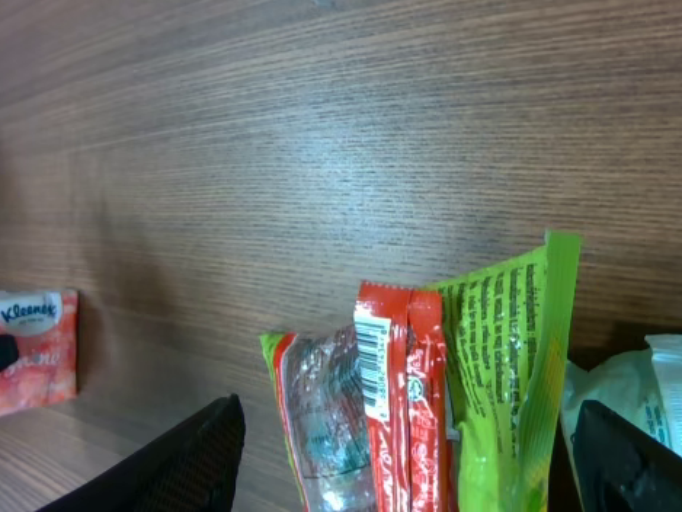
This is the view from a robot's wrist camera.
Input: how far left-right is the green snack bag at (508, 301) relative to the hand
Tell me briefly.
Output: Estimate: 2.7 centimetres to the right.
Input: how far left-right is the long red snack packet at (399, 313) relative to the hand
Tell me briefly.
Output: Estimate: 0.3 centimetres to the left.
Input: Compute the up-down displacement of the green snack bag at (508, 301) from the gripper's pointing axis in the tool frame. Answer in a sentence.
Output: I'd say 0.5 centimetres up.
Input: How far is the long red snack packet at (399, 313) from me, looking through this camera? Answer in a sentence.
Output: I'd say 14.6 centimetres.
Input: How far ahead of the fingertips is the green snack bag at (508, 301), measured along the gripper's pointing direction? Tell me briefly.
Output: 3.9 centimetres more.
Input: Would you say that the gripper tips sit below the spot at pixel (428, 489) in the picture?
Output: No.
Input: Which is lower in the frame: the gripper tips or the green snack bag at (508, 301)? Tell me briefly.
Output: In the frame, the gripper tips appear lower than the green snack bag at (508, 301).
